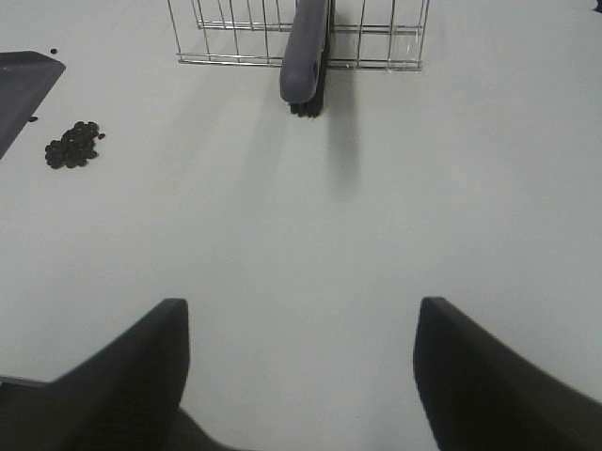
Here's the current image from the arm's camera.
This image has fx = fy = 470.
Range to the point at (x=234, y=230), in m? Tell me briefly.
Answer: Seen from the camera, the point at (x=234, y=230) lies at a depth of 0.422 m.
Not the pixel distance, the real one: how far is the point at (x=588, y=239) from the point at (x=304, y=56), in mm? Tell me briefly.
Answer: The point at (x=304, y=56) lies at a distance from the point at (x=588, y=239) of about 284 mm.
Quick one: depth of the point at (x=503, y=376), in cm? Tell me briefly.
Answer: The range from the camera to the point at (x=503, y=376) is 8.1 cm.
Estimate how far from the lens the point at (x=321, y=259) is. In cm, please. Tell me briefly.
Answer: In camera coordinates, the point at (x=321, y=259) has a depth of 40.0 cm.
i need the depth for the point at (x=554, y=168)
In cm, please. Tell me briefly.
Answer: The point at (x=554, y=168) sits 45.7 cm from the camera.
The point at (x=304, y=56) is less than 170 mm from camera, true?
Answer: No
